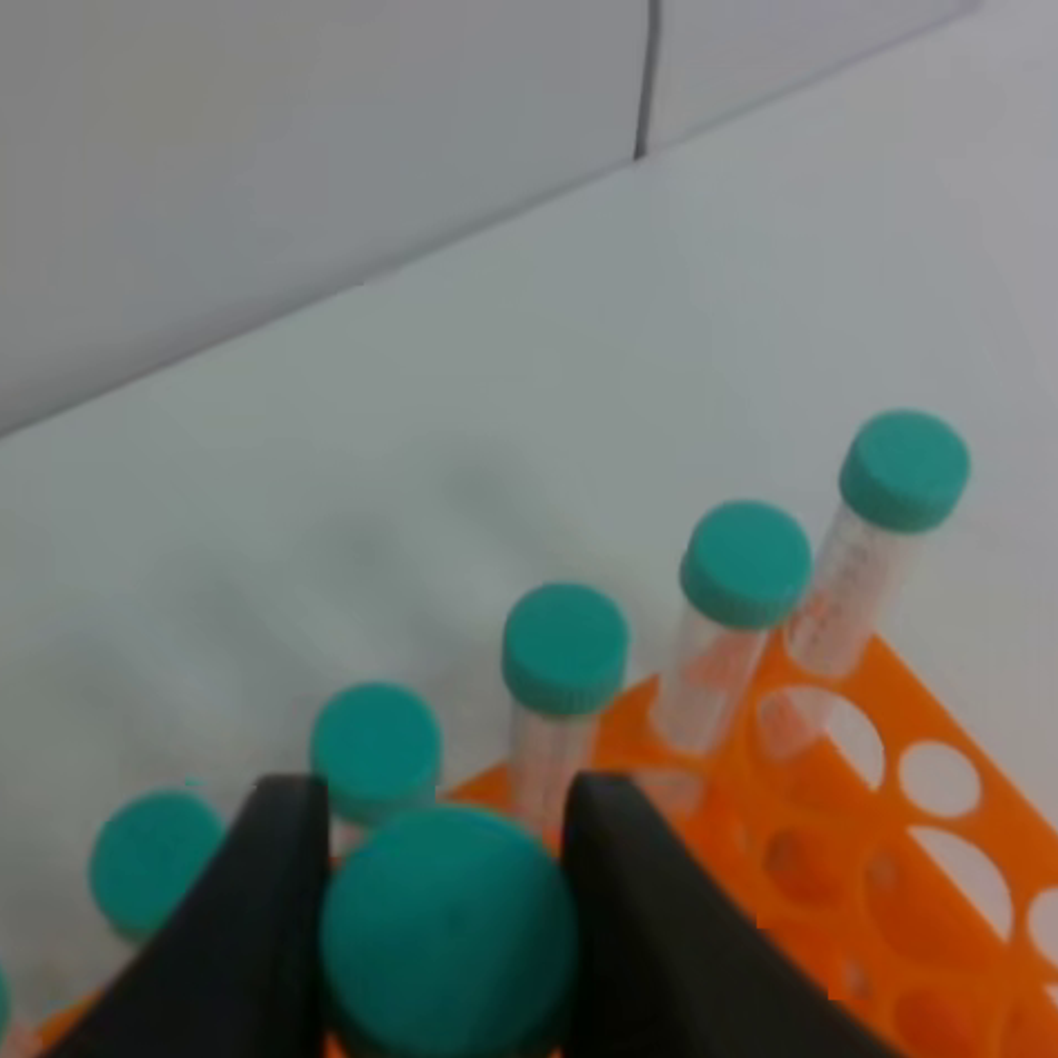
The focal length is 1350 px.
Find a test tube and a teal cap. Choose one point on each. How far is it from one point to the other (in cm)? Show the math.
Test tube: at (744, 574), depth ≈ 22.6 cm
Teal cap: at (447, 916), depth ≈ 10.4 cm
Offset in the image plane ≈ 5.8 cm
Depth offset = 22.6 - 10.4 = 12.2 cm
Distance = sqrt(offset in the image plane^2 + depth offset^2) = sqrt(5.8^2 + 12.2^2) = 13.5 cm
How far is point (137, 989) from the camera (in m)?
0.086
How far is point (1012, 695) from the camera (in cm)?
35.0
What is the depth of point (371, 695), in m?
0.216
